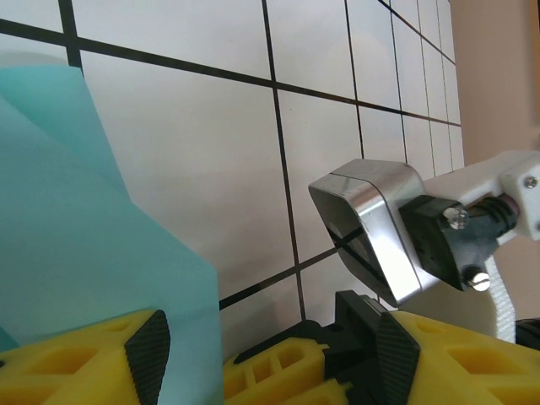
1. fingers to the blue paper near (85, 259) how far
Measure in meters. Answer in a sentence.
It measures 0.056 metres.
